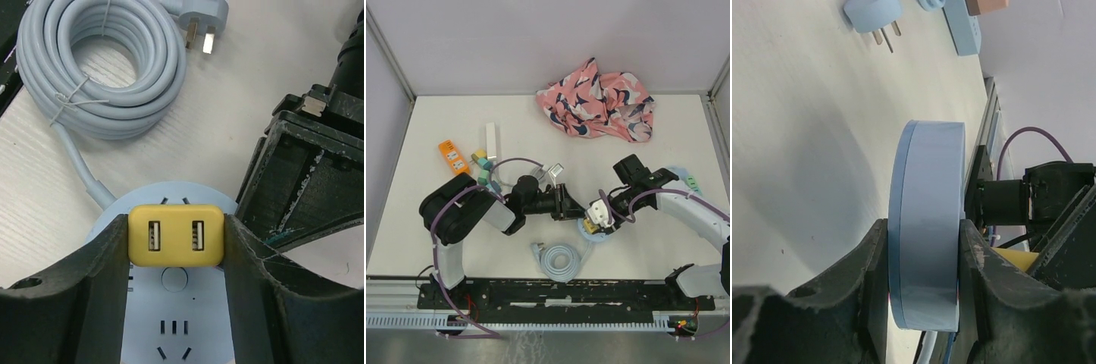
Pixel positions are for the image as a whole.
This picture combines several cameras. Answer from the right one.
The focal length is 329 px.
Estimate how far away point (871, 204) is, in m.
0.225
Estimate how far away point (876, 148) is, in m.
0.236
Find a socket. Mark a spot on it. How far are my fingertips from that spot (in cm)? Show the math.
Where the fingertips would meet: pixel (924, 224), depth ≈ 14.9 cm
Socket: pixel (928, 212), depth ≈ 12.3 cm
Forward = object depth − fingertip depth = 12.3 − 14.9 = -2.6 cm
Right of the fingertips ≈ 0.2 cm
Down from the fingertips ≈ -0.7 cm
Distance = √(forward² + right² + down²) = √((-2.6)² + 0.2² + (-0.7)²) = 2.7 cm
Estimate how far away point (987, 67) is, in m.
0.647
